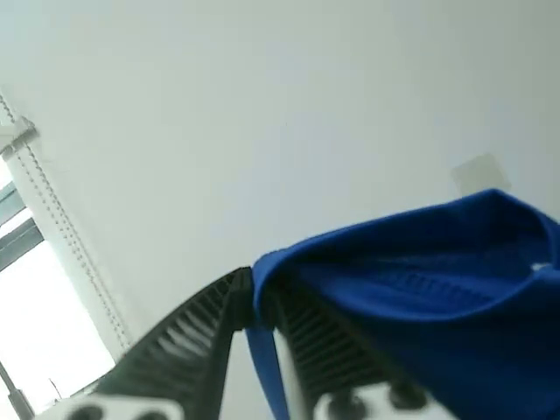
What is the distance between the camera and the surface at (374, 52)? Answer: 475 mm.
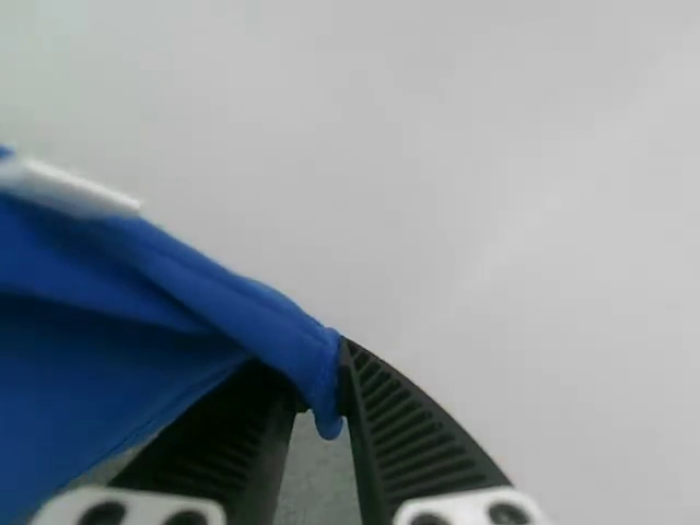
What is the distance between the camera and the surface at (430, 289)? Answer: 637 mm.
